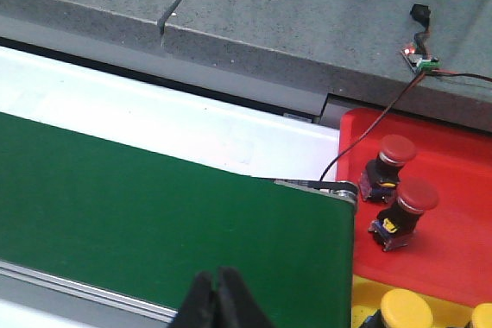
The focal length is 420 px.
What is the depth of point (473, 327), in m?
0.319
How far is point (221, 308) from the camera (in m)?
0.091
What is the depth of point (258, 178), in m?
0.397
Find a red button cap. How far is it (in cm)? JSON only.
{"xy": [418, 195], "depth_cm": 39.0}
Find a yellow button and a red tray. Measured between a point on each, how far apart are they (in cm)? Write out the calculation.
Yellow button: at (406, 313), depth ≈ 31.1 cm
Red tray: at (444, 264), depth ≈ 43.3 cm
Gap across the image ≈ 9.4 cm
Depth gap = 43.3 − 31.1 = 12.2 cm
Distance = √(gap across the image² + depth gap²) = √(9.4² + 12.2²) = 15.4 cm
